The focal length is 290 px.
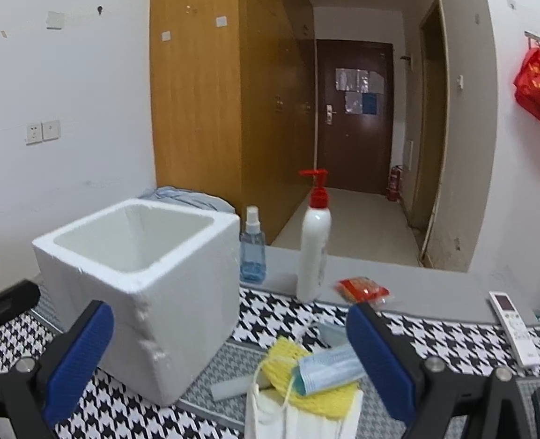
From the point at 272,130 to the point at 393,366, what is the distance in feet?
6.512

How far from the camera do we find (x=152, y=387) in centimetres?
22.5

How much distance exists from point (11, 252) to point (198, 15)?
150.1cm

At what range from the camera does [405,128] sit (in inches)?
130.96

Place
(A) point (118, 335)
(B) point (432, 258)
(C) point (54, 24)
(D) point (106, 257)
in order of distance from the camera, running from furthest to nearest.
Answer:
(B) point (432, 258)
(C) point (54, 24)
(D) point (106, 257)
(A) point (118, 335)

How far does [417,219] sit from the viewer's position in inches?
103.88

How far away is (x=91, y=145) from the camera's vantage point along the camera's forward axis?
1.165 metres

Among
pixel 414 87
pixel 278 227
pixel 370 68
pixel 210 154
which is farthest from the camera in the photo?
pixel 370 68

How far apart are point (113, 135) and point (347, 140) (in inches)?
120.27

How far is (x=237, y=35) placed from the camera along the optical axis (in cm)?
124.6

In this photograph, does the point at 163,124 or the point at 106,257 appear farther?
the point at 163,124

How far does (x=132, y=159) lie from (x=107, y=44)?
678mm

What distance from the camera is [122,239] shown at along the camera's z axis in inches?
13.97

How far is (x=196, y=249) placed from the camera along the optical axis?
24.6cm

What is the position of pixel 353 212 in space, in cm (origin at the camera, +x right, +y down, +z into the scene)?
(91.5, -7.1, 305.3)

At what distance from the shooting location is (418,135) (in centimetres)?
257.8

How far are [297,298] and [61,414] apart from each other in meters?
0.410

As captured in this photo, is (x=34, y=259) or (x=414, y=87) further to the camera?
(x=414, y=87)

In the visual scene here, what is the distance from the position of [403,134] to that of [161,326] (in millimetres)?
3869

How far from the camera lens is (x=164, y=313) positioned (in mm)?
212

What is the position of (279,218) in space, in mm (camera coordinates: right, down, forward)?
(84, -8, 2445)

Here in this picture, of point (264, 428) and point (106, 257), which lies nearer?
point (264, 428)

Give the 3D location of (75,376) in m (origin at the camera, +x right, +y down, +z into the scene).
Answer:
(-0.059, 0.050, 0.064)
